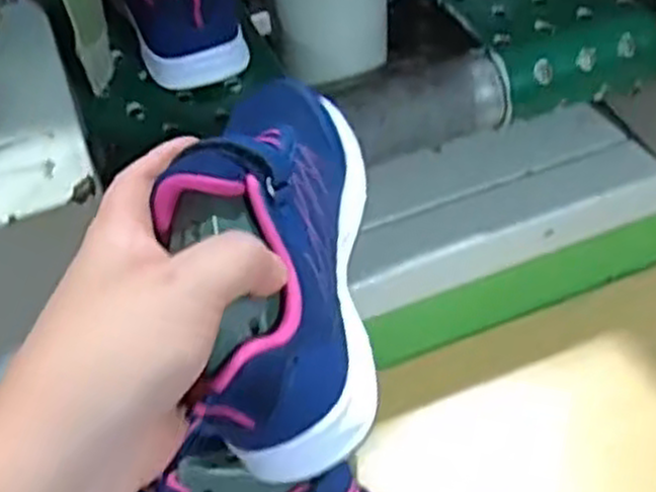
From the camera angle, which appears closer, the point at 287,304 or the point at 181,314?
the point at 181,314

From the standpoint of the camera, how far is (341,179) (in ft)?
1.323

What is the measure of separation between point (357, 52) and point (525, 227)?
19.5 cm

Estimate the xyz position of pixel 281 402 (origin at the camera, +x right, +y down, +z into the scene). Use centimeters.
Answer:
(-1.7, 5.9, 30.1)

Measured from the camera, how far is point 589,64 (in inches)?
22.64

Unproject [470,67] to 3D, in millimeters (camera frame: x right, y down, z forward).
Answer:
(100, -126, 562)

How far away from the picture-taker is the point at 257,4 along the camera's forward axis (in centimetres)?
63.9

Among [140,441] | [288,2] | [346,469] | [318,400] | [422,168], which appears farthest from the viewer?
[422,168]

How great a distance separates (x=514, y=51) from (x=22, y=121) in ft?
1.092

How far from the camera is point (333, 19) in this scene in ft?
2.009

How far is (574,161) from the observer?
658mm

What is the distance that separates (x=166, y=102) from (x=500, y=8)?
0.849 ft

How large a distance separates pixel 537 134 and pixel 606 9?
12.2cm

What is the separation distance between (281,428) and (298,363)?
2.6 cm

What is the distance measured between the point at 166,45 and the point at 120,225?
265mm

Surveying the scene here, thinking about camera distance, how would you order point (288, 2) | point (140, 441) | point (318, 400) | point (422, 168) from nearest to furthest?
point (140, 441), point (318, 400), point (288, 2), point (422, 168)

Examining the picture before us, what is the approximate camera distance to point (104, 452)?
247mm

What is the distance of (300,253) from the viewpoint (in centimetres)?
33.0

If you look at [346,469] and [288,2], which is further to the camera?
[288,2]

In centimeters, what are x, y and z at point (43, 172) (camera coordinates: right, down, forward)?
(-15.8, -4.1, 44.7)

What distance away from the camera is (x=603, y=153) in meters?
0.658

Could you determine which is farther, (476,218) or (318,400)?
(476,218)

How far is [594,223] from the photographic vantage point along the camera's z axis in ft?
2.124
